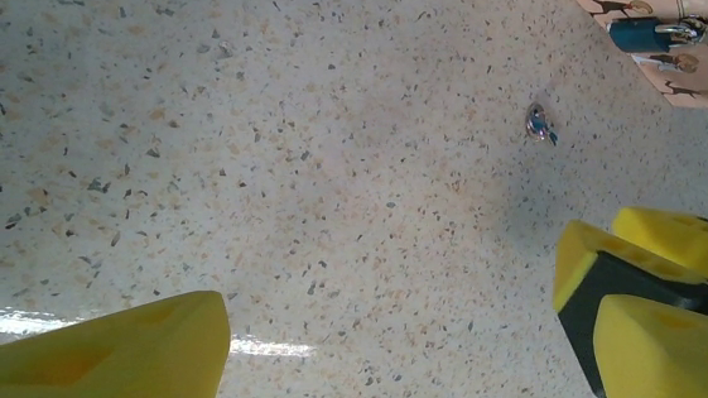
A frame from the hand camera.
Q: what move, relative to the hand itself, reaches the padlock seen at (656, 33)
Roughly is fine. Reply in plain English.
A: Move 128 millimetres right, 5 millimetres up and 188 millimetres forward.
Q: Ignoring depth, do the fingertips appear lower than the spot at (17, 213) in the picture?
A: Yes.
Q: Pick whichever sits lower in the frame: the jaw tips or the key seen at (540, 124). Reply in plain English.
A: The jaw tips are lower in the frame.
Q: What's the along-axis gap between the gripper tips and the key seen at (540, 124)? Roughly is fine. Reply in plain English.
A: 173 millimetres from the fingertips.
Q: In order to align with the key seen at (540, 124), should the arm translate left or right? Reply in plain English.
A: The answer is right.
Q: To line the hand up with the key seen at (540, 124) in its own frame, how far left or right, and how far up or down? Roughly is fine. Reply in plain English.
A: Aligning the claw with the key seen at (540, 124) in the tool frame takes 69 millimetres right and 41 millimetres down.
